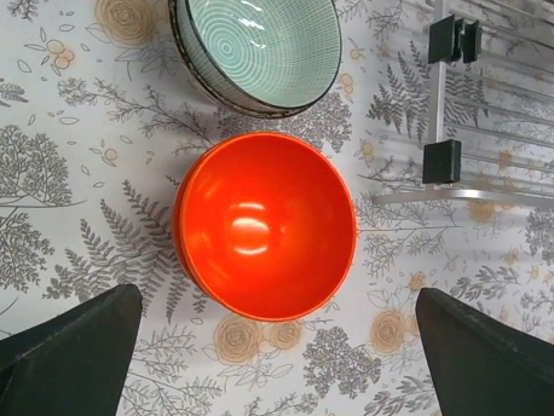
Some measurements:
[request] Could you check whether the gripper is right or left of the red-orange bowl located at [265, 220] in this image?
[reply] Right
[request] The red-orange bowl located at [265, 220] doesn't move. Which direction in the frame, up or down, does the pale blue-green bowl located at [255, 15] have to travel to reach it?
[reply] Down
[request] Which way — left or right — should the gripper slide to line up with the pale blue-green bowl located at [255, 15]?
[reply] Left
